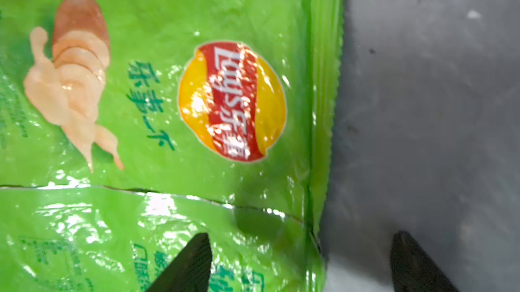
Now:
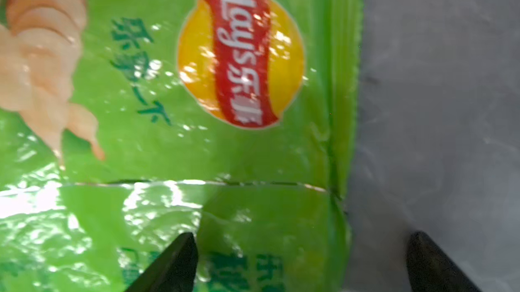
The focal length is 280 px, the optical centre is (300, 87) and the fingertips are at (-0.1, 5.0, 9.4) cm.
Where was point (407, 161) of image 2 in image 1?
[383, 206]
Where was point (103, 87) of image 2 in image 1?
[121, 114]
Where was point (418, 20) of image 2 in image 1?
[399, 78]
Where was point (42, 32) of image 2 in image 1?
[76, 67]
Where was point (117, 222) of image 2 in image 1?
[132, 222]
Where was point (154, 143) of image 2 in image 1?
[161, 162]
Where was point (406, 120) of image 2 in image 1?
[382, 169]
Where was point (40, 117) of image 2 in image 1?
[76, 132]
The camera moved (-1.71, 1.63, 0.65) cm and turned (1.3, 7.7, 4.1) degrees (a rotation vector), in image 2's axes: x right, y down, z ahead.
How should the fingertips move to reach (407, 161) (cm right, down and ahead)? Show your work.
Match in image 1: (383, 206)
Lens distortion: small
With the camera's turn undone = (383, 206) rotated by (-1.3, -7.7, -4.1) degrees = (352, 205)
Shift in x = 352 - 407 = -55 px
Pixels from centre = 352 - 300 = 52 px
Depth = (focal length × move right - pixels from centre × move ahead) / shift = (280 × (-1.71) - 52 × 0.65) / (-55) = (-478.8 - 33.8) / (-55) = -512.6 / (-55) = 9.3 cm
Right of the camera ≈ 3.6 cm
Down from the camera ≈ 2.3 cm
From the fingertips = (right, down, depth) - fingertips = (3.6, 2.3, 9.3) - (-0.1, 5.0, 9.4) = (3.7, -2.7, -0.1) cm
If I closed now, would that point be between the fingertips? no
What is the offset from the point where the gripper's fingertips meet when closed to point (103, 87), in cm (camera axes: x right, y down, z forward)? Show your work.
Match in image 1: (121, 114)
Lens distortion: small
With the camera's turn undone = (121, 114) rotated by (-1.3, -7.7, -4.1) degrees = (65, 139)
Shift in y = 139 - 87 = 52 px
Pixels from centre = 139 - 87 = 52 px
Depth = (focal length × move down - pixels from centre × move ahead) / shift = (280 × 1.63 - 52 × 0.65) / 52 = (456.4 - 33.8) / 52 = 422.6 / 52 = 8.1 cm
Right of the camera = (x - centre x) × depth / focal length = (103 - 300) × 8.1 / 280 = -5.7 cm
Down from the camera = (y - centre y) × depth / focal length = (87 - 87) × 8.1 / 280 = 0.0 cm
From the fingertips = (right, down, depth) - fingertips = (-5.7, 0.0, 8.1) - (-0.1, 5.0, 9.4) = (-5.6, -5.0, -1.3) cm
If I closed now, would that point be between the fingertips? no
